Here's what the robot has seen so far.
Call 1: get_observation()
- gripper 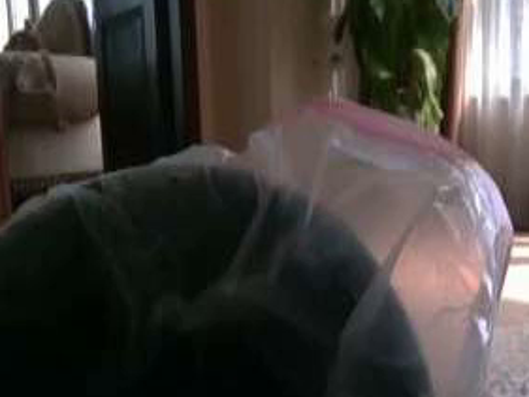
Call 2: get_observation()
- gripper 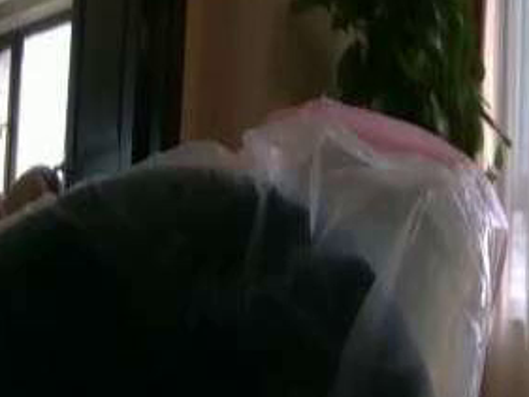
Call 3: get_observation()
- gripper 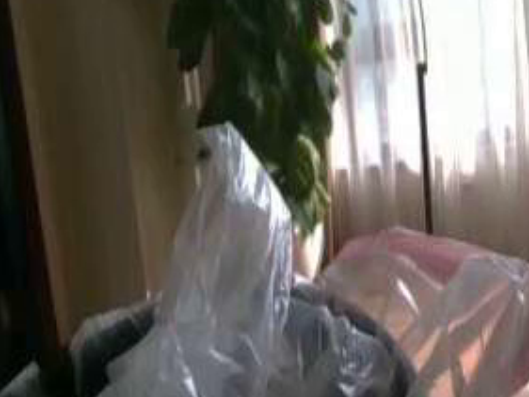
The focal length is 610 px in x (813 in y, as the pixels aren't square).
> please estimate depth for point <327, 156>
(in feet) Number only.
9.8
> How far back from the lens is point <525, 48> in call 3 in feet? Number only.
8.7
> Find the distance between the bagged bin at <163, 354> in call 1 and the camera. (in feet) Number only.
0.7
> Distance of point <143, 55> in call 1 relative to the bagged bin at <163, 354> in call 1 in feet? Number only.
10.0
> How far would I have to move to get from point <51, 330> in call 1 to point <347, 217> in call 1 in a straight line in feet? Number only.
0.3
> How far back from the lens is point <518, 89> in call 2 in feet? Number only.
8.9
